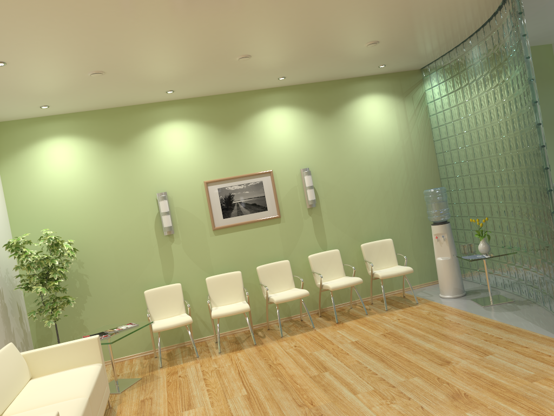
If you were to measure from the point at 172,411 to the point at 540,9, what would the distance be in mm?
6307

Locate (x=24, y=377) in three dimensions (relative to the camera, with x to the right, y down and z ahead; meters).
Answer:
(-2.28, 1.53, 4.33)

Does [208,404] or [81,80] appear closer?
[208,404]

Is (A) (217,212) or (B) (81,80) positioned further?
(A) (217,212)

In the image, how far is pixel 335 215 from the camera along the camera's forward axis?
281 inches

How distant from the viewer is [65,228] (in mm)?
6262

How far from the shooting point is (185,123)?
6654 millimetres

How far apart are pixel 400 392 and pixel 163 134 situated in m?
4.46

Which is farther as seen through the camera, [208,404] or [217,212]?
[217,212]

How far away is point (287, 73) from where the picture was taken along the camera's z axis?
6287 mm

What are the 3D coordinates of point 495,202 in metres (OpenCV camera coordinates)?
(2.84, -0.07, 6.24)

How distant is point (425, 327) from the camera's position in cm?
551

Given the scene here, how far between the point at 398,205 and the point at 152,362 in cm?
419

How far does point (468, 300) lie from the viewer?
6.27m

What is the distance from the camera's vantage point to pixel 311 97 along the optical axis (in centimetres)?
710

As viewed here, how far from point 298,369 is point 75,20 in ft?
12.4

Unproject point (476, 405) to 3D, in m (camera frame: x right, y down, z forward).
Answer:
(1.48, 1.46, 3.55)

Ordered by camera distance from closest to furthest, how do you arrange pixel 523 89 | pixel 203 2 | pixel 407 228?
pixel 203 2, pixel 523 89, pixel 407 228

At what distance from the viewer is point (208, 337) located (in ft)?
21.8

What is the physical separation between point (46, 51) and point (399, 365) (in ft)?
13.9

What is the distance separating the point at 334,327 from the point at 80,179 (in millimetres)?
3830

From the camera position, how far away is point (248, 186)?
6839mm

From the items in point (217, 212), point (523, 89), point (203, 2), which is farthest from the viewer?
point (217, 212)
